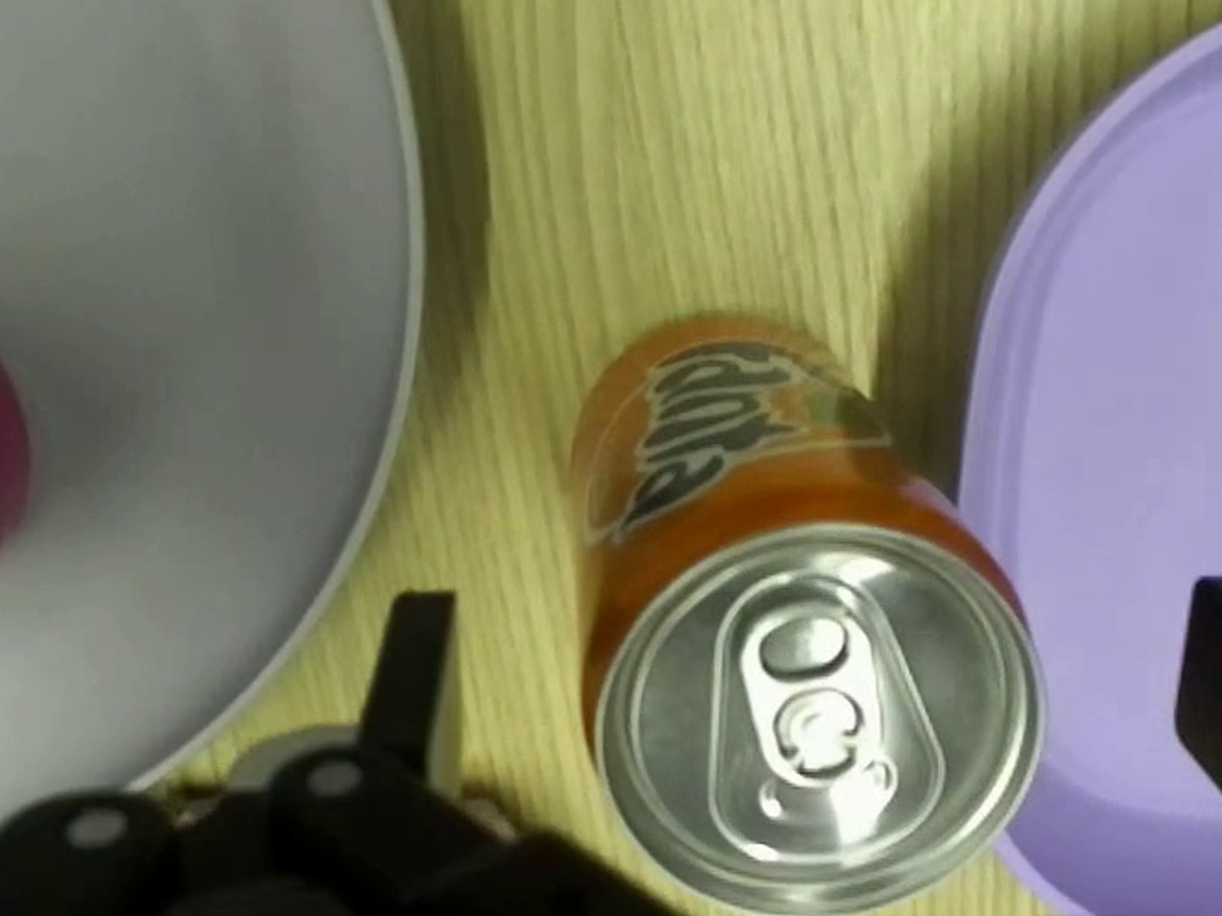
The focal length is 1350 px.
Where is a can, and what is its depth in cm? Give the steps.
Location: (806, 664)
Edges: (582, 679), (981, 546)
Size in the image = √((981 - 582)² + (679 - 546)²) = 421 px
Real size ≈ 4.9 cm
Depth = focal length × real size / size in the image = 1350 × 4.9 / 421 = 15.7 cm
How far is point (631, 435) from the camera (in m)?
0.201
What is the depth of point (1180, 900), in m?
0.279
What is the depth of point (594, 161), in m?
0.238
